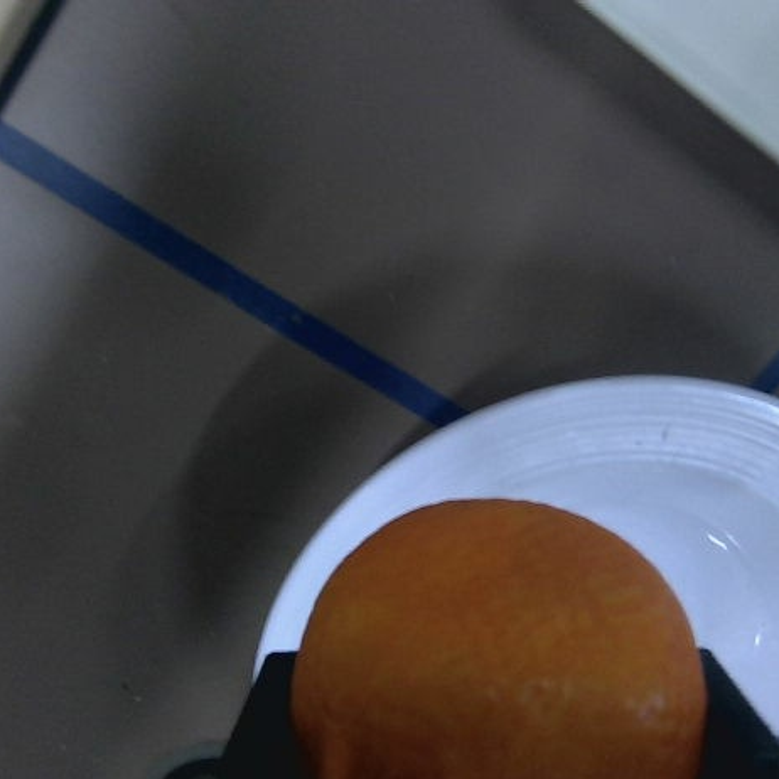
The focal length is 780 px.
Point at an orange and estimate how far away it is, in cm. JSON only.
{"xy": [496, 656], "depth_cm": 12.3}
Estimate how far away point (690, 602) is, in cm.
26.9
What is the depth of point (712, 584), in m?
0.265
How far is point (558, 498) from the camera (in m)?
0.242
